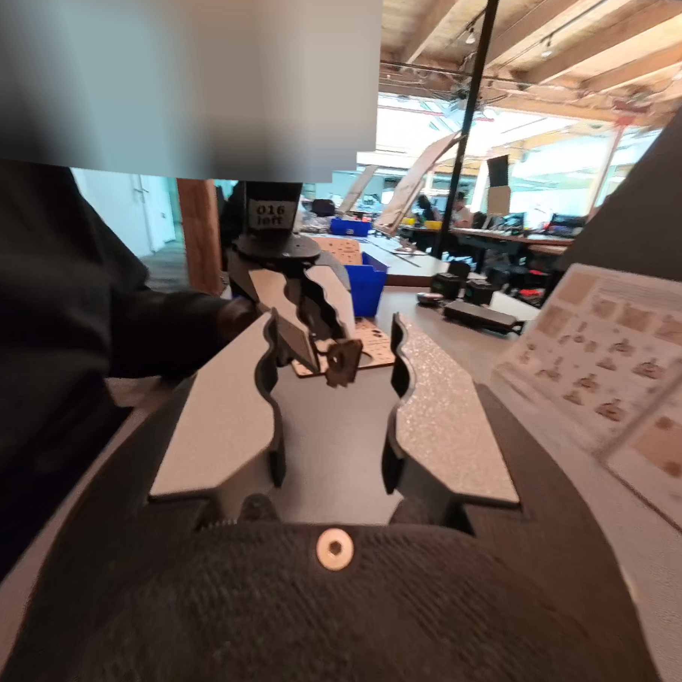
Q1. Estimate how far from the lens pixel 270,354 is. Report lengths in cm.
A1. 10.5cm.

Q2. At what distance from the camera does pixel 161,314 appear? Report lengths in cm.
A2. 33.5cm.

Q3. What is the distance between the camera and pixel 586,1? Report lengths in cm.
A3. 347.3cm.

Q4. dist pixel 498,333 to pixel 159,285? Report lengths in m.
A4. 3.535m.

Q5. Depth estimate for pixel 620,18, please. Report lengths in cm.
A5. 377.7cm.

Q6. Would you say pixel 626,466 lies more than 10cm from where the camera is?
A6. Yes.

